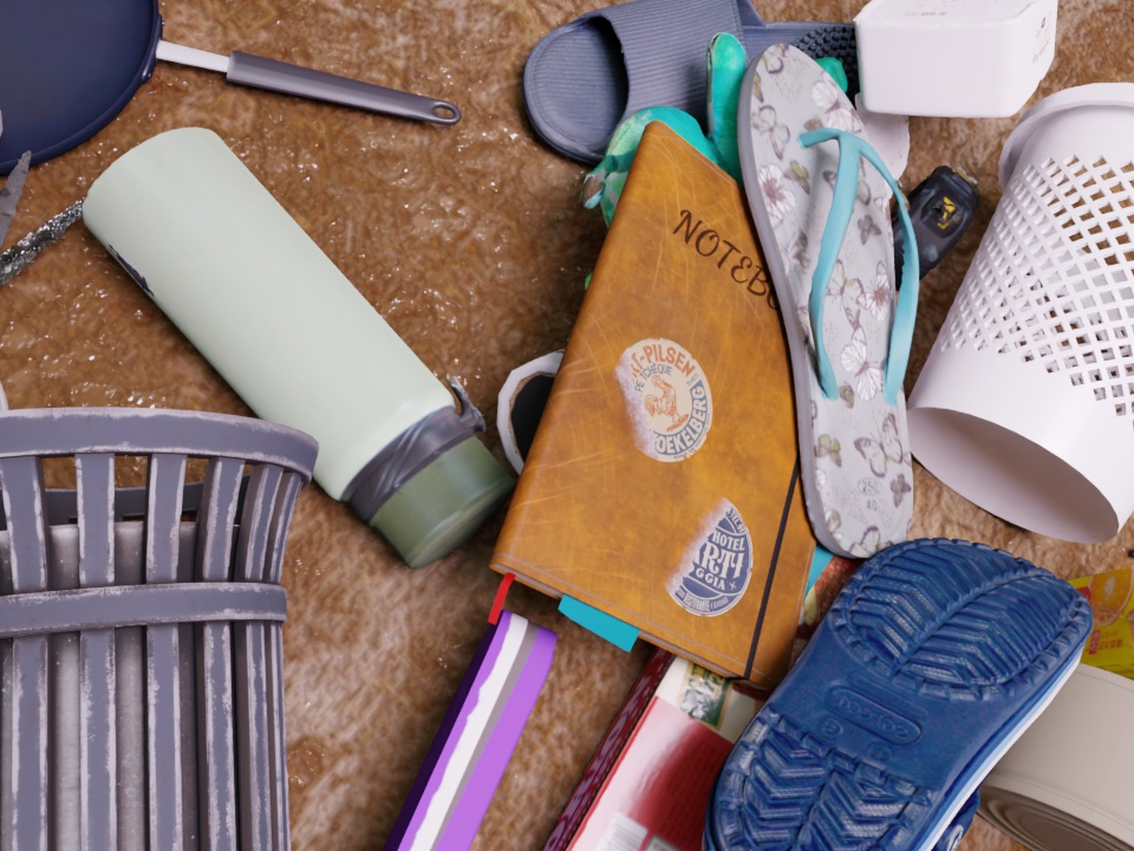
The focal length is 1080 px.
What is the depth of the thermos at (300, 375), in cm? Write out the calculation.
Edge pixels: (120, 156), (480, 526)
Real size across the view ≈ 25.1 cm
Size in the image = √((480 - 120)² + (526 - 156)²) = 516 px
Distance from the camera = focal length · real size / size in the image = 1080 · 25.1 / 516 = 52.5 cm
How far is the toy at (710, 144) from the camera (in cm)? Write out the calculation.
Edge pixels: (585, 207), (842, 62)
Real size across the view ≈ 16.2 cm
Size in the image = √((842 - 585)² + (207 - 62)²) = 295 px
Distance from the camera = focal length · real size / size in the image = 1080 · 16.2 / 295 = 59.3 cm
